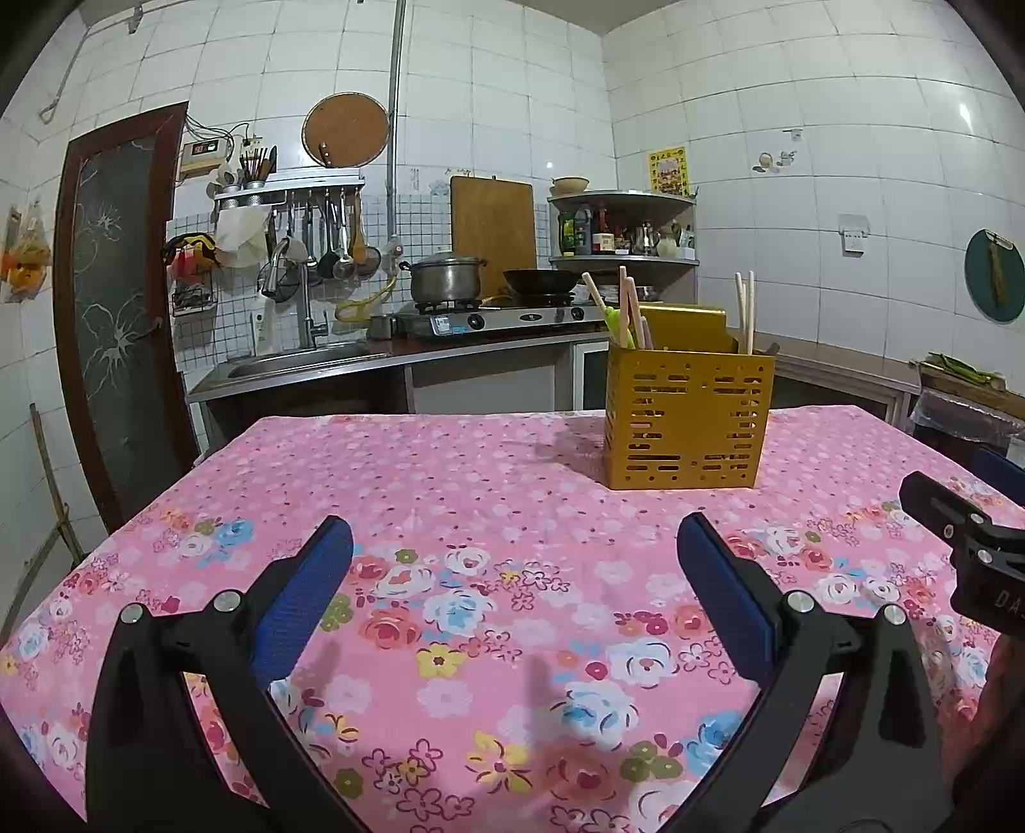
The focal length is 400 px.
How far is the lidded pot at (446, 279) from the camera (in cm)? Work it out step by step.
Physical span ≈ 23.6 cm
Opposite edges: (411, 279), (480, 275)
Span in pixels = √((480 - 411)² + (279 - 275)²) = 69 px
Depth = focal length × physical span / span in pixels = 400 × 23.6 / 69 = 136.8 cm
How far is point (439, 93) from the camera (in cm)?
136.7
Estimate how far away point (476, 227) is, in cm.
163.5
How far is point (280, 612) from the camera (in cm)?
6.6
